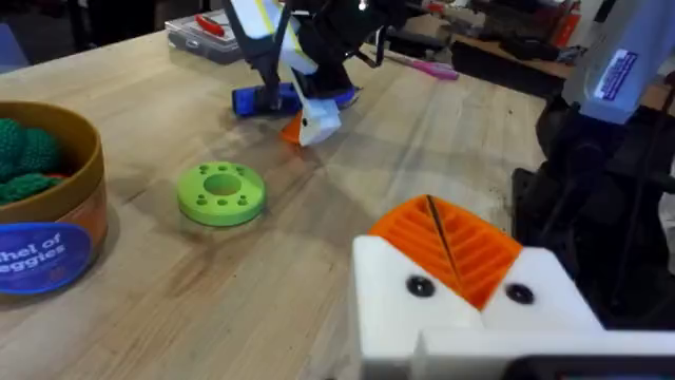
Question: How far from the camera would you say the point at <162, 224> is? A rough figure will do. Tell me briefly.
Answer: The depth is 365 mm.

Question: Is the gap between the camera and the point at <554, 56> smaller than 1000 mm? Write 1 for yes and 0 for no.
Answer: 0

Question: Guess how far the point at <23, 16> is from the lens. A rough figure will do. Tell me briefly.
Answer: Roughly 2588 mm from the viewpoint.

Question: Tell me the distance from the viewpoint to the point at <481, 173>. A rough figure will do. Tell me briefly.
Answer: It's about 557 mm away.

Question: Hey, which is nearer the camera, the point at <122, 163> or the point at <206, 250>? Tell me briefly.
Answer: The point at <206, 250>, by the look of it.

